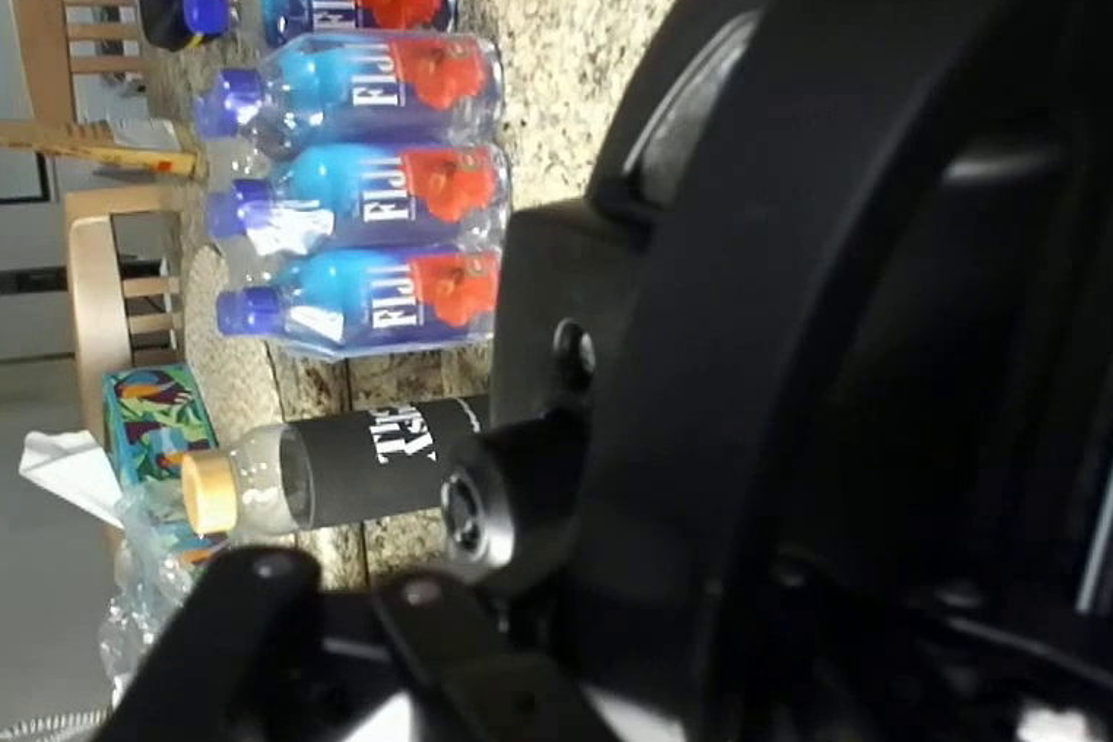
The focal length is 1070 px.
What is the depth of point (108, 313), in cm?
126.6
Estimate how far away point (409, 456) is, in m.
0.67
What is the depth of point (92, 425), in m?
1.25
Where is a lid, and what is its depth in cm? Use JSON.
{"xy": [211, 494], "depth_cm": 63.2}
